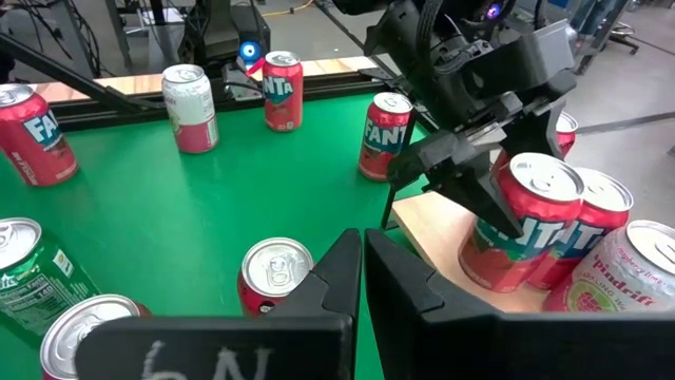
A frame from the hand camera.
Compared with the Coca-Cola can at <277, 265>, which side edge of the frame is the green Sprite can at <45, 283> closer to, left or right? left
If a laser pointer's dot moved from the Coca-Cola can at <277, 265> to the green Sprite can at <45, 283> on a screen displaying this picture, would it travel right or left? left
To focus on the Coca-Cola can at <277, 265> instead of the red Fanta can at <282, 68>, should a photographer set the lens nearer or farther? nearer
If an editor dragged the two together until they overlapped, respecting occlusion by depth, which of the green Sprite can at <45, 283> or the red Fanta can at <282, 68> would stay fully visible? the green Sprite can
